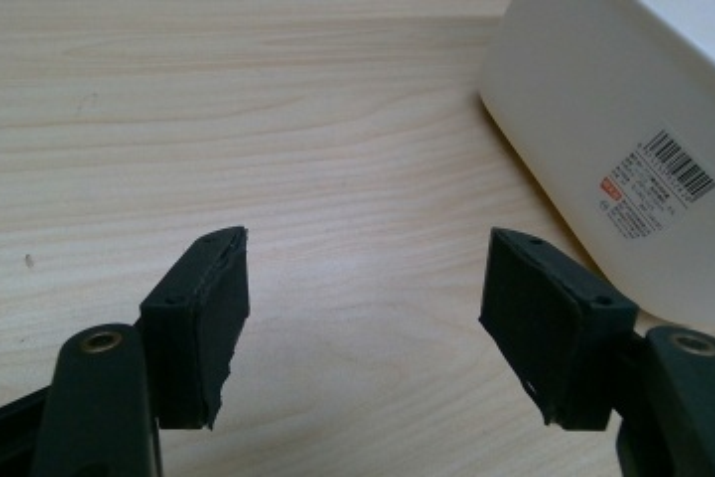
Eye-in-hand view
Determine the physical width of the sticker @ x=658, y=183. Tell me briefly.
A gripper closing on the sticker @ x=658, y=183 needs an opening of about 0.035 m.

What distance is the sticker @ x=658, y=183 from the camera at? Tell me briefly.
From the lens, the sticker @ x=658, y=183 is about 0.146 m away.

